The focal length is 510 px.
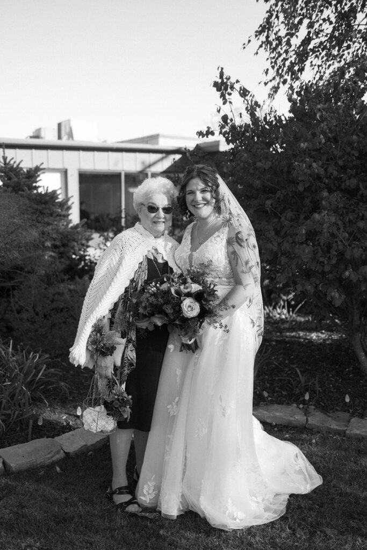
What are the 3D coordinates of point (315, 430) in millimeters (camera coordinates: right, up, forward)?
(1110, -1306, 4312)

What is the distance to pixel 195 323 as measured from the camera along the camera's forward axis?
9.78 ft

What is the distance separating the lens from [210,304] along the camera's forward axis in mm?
3002

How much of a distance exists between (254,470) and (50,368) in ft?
8.97

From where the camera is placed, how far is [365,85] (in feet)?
14.3

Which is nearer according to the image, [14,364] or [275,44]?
[14,364]

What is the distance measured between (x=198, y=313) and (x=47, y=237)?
14.1ft

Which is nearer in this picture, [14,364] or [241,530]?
[241,530]

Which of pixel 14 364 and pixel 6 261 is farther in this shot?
pixel 6 261

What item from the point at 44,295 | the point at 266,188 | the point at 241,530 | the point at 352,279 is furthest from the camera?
the point at 44,295

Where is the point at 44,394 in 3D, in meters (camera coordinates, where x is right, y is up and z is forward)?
(-1.29, -1.11, 4.76)

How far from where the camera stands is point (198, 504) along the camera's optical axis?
3051mm

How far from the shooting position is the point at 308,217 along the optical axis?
4.70 metres

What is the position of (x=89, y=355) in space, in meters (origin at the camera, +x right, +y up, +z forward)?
(-0.57, -0.49, 3.10)

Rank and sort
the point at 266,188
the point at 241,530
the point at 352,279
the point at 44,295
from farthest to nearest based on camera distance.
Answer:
the point at 44,295 → the point at 266,188 → the point at 352,279 → the point at 241,530

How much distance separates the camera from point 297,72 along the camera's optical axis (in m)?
6.04

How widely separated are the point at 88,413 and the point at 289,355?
10.3ft

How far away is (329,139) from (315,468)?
2689mm

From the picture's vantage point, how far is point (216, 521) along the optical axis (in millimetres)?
2941

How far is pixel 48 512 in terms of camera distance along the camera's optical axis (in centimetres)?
312

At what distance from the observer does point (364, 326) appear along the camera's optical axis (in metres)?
4.97

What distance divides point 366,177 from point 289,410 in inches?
83.9

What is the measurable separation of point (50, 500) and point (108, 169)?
988 centimetres
